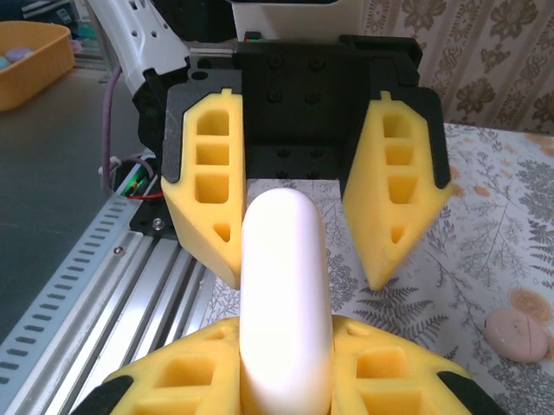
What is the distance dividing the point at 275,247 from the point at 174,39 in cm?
33.1

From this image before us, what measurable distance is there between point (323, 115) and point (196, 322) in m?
0.243

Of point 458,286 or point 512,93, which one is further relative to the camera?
point 512,93

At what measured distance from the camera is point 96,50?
0.753m

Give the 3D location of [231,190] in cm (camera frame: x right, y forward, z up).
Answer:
(-1.5, 10.7, 0.5)

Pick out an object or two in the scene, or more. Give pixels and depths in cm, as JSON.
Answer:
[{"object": "charging case", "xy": [286, 293], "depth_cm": 7.2}]

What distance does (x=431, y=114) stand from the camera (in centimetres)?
12.3

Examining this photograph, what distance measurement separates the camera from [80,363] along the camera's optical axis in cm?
28.5

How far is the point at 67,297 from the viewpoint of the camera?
32.6 cm

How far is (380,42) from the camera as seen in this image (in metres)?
0.144

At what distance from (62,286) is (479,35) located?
70.4 cm

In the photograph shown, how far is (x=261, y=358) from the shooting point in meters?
0.067

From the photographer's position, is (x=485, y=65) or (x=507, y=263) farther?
(x=485, y=65)

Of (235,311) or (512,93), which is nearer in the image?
(235,311)

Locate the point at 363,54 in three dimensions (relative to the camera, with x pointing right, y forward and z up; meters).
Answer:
(0.034, 0.135, 0.062)

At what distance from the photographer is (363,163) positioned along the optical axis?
12.8cm

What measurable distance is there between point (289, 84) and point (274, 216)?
7.9 cm

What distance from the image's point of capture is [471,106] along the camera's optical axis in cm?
64.9
